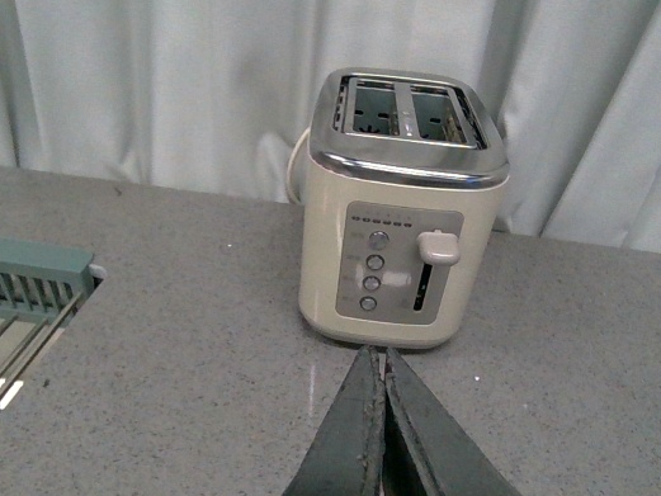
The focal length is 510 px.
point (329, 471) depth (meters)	0.065
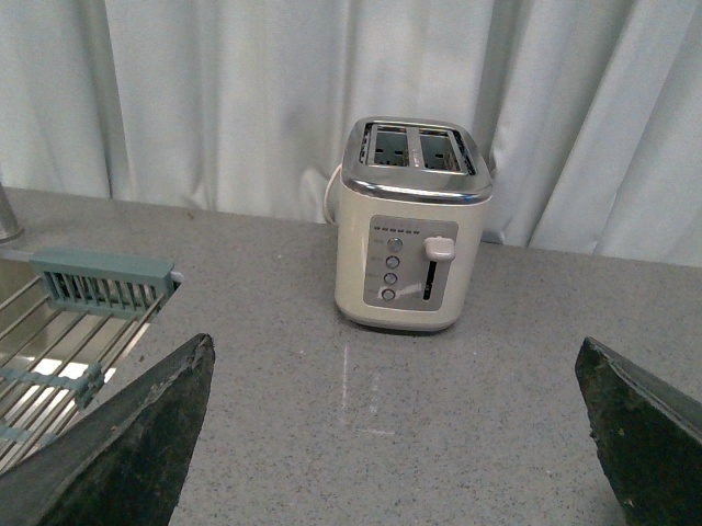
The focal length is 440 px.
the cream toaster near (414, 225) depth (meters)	0.411
